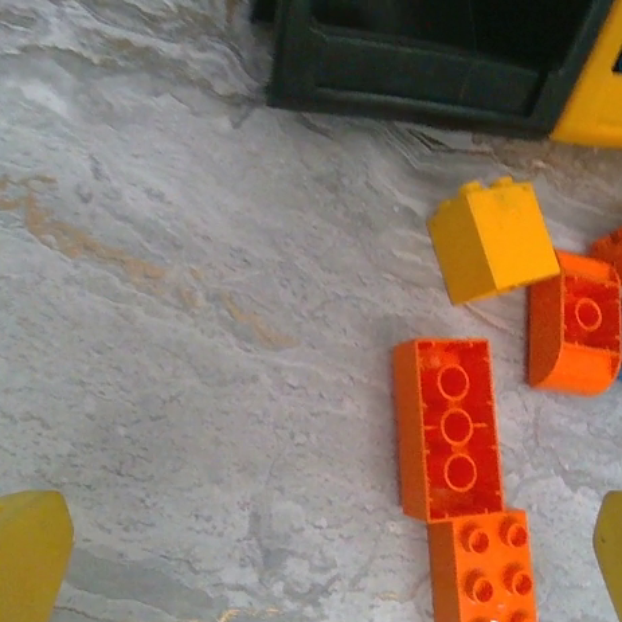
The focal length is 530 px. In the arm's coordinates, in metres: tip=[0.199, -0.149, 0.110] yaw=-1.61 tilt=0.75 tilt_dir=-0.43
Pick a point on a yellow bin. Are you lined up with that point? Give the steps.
Yellow bin: pixel (615, 110)
Spot straight below the gripper: (239, 486)
Gap right in the picture ≈ 0.143 m
Gap up in the picture ≈ 0.149 m
Picture right, in the arm's axes = (cos(yaw), sin(yaw)) = (cos(-1.61), sin(-1.61)) = (-0.039, -0.999)
Picture up, in the arm's axes = (-sin(yaw), cos(yaw)) = (0.999, -0.039)
Move = gap right × picture right + gap up × picture up = 0.143 × (-0.039, -0.999) + 0.149 × (0.999, -0.039) = (0.143, -0.149) m
Goal = tip + move = (0.199, -0.149) + (0.143, -0.149) = (0.342, -0.298) m
Distance to move = √(0.143² + (-0.149)²) = 0.207 m
Lined up (within 0.02 m)? 0.207 ≥ 0.02, so no
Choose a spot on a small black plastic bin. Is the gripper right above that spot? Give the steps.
Small black plastic bin: pixel (493, 66)
Spot straight below the gripper: (239, 486)
Gap right in the picture ≈ 0.081 m
Gap up in the picture ≈ 0.151 m
Picture right, in the arm's axes = (cos(yaw), sin(yaw)) = (cos(-1.61), sin(-1.61)) = (-0.039, -0.999)
Picture up, in the arm's axes = (-sin(yaw), cos(yaw)) = (0.999, -0.039)
Move = gap right × picture right + gap up × picture up = 0.081 × (-0.039, -0.999) + 0.151 × (0.999, -0.039) = (0.148, -0.087) m
Goal = tip + move = (0.199, -0.149) + (0.148, -0.087) = (0.347, -0.236) m
Distance to move = √(0.148² + (-0.087)²) = 0.172 m
Lined up (within 0.02 m)? 0.172 ≥ 0.02, so no
